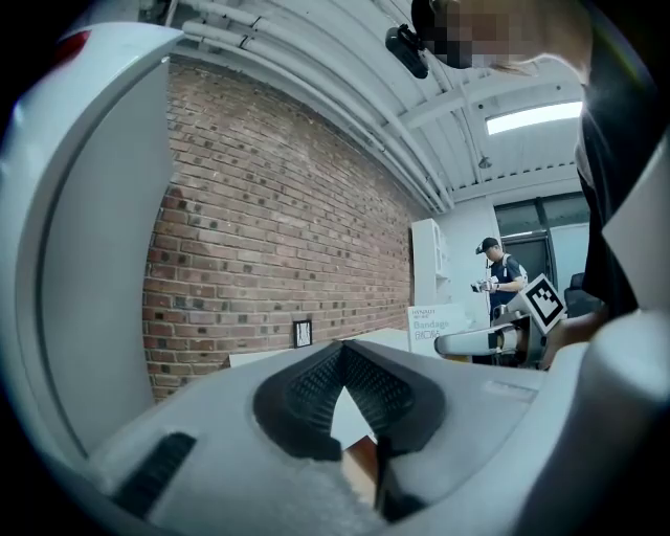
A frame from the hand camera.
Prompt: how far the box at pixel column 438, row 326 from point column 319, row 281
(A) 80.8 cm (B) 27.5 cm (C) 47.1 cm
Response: A

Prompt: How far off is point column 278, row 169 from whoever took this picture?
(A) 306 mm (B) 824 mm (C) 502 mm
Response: B

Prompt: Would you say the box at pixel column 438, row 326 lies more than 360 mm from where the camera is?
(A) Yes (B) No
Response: B

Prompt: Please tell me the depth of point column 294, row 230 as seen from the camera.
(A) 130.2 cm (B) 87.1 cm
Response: B

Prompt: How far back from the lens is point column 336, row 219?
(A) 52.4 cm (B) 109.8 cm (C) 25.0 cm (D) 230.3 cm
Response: B

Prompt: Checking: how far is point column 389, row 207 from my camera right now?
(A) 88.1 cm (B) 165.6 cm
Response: B

